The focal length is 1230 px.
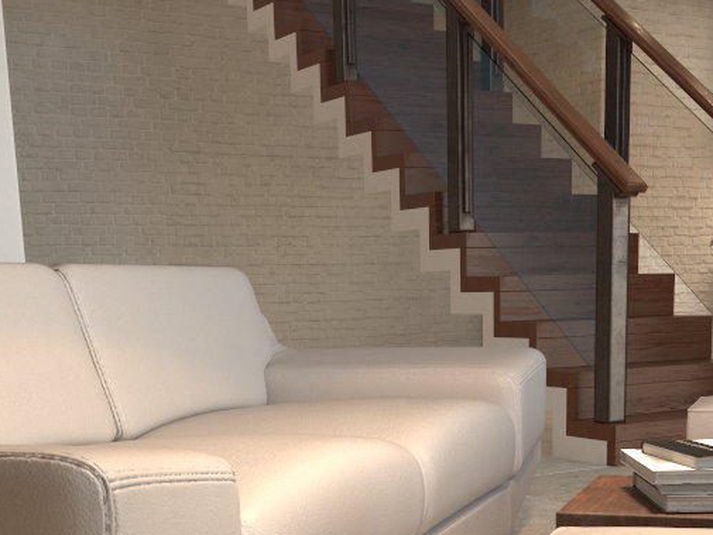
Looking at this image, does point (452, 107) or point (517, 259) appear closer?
point (517, 259)

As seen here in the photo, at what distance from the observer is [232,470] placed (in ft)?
5.38

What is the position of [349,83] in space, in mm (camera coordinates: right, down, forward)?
(-30, -860, 6455)

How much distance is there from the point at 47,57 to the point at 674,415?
19.2ft

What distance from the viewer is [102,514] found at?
133 cm

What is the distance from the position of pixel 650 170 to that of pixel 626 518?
450 centimetres

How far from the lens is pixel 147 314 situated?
9.51 ft

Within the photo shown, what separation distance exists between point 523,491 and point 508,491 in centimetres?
17

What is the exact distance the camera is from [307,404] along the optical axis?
2852 millimetres

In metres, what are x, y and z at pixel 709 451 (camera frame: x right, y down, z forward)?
(0.48, 0.24, 1.67)

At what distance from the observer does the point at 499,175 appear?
5442 millimetres

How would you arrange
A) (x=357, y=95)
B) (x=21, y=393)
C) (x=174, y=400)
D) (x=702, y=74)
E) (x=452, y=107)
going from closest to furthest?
1. (x=21, y=393)
2. (x=174, y=400)
3. (x=452, y=107)
4. (x=357, y=95)
5. (x=702, y=74)

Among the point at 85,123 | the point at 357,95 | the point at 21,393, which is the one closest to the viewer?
the point at 21,393

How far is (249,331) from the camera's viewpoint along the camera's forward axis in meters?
3.35

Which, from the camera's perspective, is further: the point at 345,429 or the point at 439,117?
the point at 439,117

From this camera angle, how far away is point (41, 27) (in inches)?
366

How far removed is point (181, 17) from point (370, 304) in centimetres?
258

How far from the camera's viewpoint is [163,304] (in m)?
2.98

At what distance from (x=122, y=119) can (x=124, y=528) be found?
27.6 feet

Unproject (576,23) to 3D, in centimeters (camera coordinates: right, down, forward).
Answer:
(107, -114, 641)

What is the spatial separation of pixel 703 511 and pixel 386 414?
3.56 feet

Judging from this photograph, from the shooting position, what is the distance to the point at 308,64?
6.82 m

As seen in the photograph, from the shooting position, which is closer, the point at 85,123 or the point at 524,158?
the point at 524,158
